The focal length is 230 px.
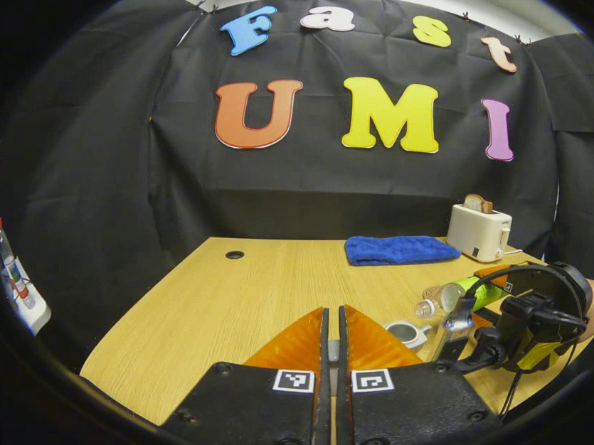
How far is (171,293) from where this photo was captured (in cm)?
40.8

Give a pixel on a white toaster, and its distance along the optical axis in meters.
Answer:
(479, 232), 0.484 meters

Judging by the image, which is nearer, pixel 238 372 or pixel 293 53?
pixel 238 372

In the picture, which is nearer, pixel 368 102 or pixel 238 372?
pixel 238 372

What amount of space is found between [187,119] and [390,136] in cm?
71.2

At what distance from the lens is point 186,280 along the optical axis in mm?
469

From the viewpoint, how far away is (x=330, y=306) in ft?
1.287

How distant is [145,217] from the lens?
2.292 feet

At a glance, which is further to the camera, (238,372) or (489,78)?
(489,78)

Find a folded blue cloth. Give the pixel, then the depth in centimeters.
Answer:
[400, 249], 58.3 centimeters

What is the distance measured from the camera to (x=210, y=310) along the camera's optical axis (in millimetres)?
370

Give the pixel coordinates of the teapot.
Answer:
(403, 330)

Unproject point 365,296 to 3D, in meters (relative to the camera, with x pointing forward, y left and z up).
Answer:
(0.420, -0.133, -0.170)

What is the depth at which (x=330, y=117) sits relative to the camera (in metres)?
0.663

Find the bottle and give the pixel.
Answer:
(456, 295)

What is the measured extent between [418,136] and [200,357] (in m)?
0.857

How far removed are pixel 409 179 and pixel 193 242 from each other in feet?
2.628

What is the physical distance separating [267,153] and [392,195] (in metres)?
0.431

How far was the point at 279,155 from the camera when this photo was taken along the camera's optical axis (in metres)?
0.697

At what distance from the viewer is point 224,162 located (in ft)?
2.334

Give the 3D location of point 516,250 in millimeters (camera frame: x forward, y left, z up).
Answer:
(515, -759, -123)
